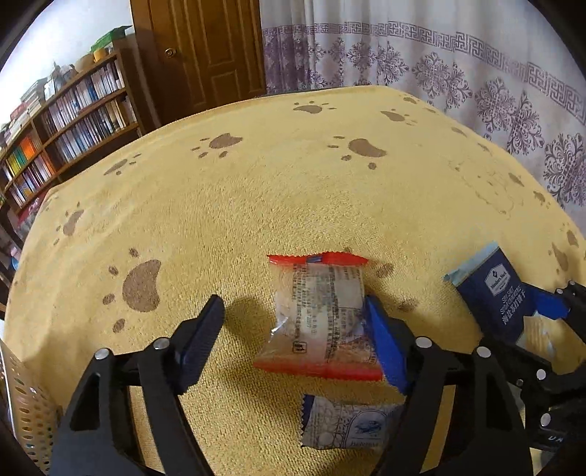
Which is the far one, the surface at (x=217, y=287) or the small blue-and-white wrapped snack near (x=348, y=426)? The surface at (x=217, y=287) is further away.
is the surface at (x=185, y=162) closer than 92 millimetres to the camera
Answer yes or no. no
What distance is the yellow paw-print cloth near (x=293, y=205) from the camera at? Its depth is about 172 millimetres.
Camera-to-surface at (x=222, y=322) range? Roughly 110 millimetres from the viewpoint.
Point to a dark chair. This image doesn't seem to have a dark chair in it.
